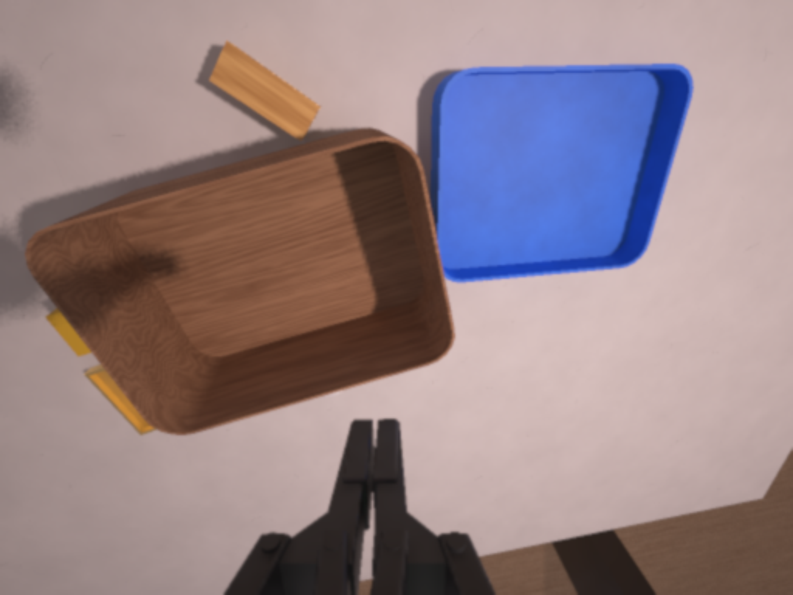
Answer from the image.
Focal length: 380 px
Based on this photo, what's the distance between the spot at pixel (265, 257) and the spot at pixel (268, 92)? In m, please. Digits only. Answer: 0.156
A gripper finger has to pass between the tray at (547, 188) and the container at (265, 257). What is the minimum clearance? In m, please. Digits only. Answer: 0.011
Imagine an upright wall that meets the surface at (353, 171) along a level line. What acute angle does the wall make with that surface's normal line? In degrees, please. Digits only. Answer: 0
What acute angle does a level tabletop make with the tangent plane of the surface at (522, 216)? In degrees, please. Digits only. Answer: 0
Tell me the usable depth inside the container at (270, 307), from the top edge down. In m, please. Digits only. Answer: 0.115
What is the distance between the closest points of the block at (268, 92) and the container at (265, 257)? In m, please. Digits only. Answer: 0.004
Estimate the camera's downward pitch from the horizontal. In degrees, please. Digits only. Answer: 62
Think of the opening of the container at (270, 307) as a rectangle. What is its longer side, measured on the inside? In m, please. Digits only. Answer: 0.268
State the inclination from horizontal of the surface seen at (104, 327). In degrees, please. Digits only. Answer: 90
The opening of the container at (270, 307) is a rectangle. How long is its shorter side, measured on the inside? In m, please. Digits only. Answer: 0.189
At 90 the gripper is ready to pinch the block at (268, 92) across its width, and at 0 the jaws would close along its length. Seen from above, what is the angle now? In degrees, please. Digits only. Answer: 35
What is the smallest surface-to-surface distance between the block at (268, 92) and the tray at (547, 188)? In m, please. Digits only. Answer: 0.102
